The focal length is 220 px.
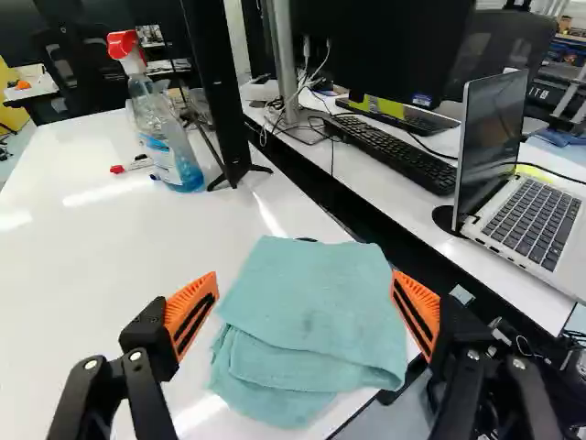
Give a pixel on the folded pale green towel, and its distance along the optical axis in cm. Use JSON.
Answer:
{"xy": [308, 321], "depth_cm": 24.8}

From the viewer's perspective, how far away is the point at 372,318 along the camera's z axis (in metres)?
0.249

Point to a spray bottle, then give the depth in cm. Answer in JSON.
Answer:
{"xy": [162, 128], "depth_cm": 40.2}

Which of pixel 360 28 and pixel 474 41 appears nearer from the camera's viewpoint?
pixel 360 28

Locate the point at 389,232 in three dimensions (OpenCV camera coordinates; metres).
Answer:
(0.170, 0.007, 0.419)

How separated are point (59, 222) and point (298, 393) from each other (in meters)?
0.531

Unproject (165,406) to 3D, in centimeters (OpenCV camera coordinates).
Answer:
(-5.4, 7.1, 8.5)

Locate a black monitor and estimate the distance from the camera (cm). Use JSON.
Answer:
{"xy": [219, 92], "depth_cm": 31.8}

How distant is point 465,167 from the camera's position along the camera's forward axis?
0.330 m

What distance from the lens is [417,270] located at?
396 mm

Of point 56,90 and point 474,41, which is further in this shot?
point 56,90

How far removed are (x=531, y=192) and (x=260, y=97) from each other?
91.9cm

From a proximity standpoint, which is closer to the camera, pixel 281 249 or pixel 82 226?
pixel 281 249

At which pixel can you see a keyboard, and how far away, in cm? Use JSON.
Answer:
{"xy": [394, 152], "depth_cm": 53.2}

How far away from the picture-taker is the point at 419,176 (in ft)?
1.541

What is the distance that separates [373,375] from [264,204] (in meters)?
0.333

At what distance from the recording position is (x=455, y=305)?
120 mm

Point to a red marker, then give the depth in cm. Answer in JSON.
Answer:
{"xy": [131, 167], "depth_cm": 53.7}

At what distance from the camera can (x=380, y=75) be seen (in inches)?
18.89

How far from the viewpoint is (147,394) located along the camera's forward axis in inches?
3.47

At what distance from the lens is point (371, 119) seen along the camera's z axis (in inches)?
30.13

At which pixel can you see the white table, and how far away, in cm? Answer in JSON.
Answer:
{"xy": [83, 275], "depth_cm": 32.5}

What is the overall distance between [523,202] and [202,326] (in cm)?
59.9
